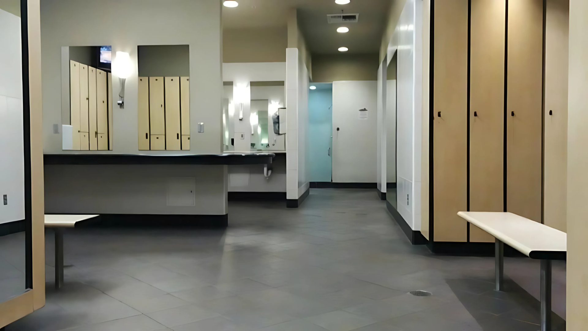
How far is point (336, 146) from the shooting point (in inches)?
448

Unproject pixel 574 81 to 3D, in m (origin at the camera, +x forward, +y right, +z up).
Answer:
(1.59, 1.00, 0.30)

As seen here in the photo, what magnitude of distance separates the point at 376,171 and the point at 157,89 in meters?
6.89

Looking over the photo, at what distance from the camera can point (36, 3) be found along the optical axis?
7.70 feet

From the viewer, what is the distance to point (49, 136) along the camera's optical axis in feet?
19.9

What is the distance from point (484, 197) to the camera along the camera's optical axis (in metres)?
4.33

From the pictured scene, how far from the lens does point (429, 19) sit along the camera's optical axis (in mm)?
4391

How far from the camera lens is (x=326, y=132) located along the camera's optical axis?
1276 cm

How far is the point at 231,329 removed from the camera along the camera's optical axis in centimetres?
251

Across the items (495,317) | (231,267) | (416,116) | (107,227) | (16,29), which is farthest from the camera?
(107,227)

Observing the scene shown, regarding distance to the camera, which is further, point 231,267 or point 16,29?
point 231,267

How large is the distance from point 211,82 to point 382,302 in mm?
3884

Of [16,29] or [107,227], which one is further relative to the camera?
[107,227]

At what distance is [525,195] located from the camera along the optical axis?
429 centimetres

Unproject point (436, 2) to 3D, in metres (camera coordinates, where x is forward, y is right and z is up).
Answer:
(4.34, 1.39, 1.59)

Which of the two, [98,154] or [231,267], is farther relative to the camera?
[98,154]

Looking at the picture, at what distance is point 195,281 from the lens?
3.48 metres

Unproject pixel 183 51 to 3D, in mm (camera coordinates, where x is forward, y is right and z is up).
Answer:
(5926, -1472, 1526)

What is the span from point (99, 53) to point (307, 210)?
160 inches

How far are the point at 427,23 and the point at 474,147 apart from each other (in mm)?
1338

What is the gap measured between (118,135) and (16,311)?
4066mm

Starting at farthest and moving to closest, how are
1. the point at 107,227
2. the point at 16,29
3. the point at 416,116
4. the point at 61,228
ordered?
1. the point at 107,227
2. the point at 416,116
3. the point at 61,228
4. the point at 16,29

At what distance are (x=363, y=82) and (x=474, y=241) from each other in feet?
24.4
